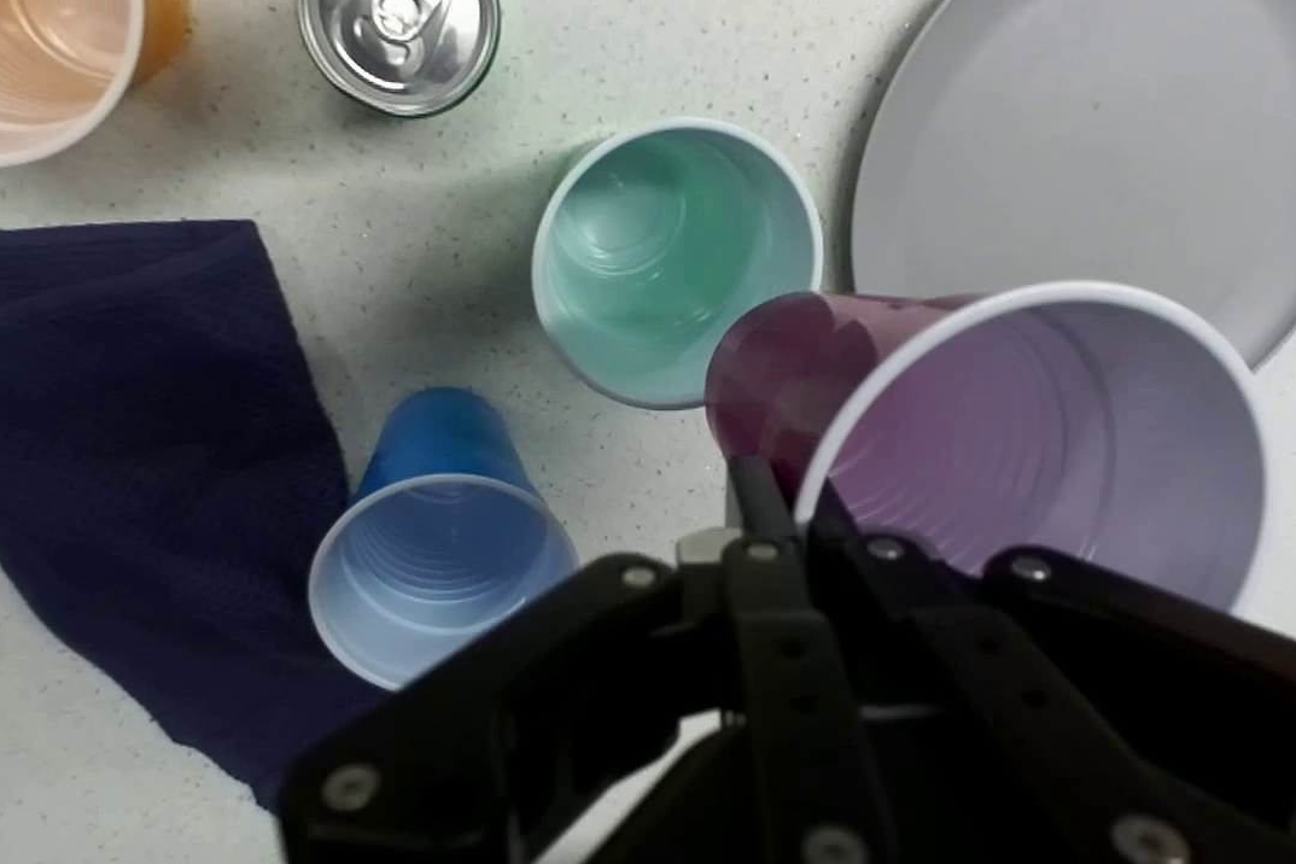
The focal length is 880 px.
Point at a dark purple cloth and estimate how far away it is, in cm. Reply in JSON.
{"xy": [79, 379], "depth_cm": 34.9}
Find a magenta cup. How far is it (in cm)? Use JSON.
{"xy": [1027, 415], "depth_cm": 21.2}
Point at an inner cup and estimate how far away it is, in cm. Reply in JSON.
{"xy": [679, 238], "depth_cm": 36.5}
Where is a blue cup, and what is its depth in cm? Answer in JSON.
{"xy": [448, 548], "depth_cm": 35.0}
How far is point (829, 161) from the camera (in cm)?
38.2
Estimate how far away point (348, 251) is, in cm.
36.3
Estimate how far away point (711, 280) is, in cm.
34.5
